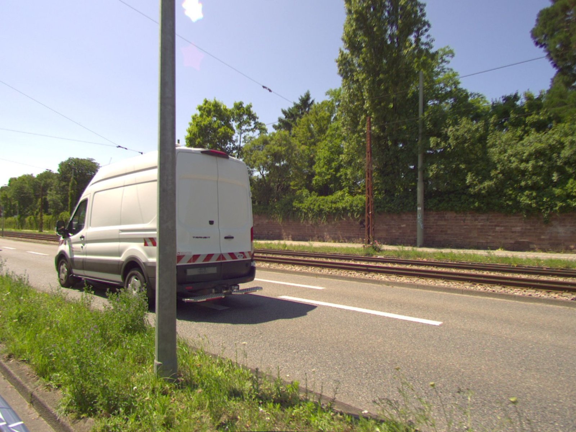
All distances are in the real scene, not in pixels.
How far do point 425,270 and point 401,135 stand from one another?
41.1ft

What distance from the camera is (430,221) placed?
2187 cm

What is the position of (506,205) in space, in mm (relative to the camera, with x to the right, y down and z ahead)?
(11227, -526, 19106)

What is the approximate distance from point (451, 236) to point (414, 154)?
17.0ft

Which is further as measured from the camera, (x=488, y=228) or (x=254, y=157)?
(x=488, y=228)

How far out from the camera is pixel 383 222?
23688 mm

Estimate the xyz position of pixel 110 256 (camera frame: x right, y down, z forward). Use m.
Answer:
(-3.32, 0.74, 6.55)

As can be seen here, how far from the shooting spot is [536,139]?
740 inches

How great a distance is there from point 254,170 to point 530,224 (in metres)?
18.2

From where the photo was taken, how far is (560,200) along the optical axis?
17686mm

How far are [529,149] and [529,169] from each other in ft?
3.21

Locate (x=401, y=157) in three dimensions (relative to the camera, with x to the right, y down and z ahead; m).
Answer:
(6.88, -3.45, 22.13)

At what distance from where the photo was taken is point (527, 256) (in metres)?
15.2

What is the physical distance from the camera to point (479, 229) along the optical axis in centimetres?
2015

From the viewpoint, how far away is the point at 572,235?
17.7 meters

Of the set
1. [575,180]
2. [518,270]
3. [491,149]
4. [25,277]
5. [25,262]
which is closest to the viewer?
[25,277]

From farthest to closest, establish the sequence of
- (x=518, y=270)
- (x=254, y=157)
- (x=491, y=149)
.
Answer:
(x=491, y=149) > (x=518, y=270) > (x=254, y=157)

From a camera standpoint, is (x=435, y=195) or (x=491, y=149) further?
(x=435, y=195)

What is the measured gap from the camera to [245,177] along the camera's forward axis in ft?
18.5

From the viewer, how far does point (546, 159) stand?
1826cm

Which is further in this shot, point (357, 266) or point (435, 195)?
point (435, 195)

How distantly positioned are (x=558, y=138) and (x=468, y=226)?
584 cm

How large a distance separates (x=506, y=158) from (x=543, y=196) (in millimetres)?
2531
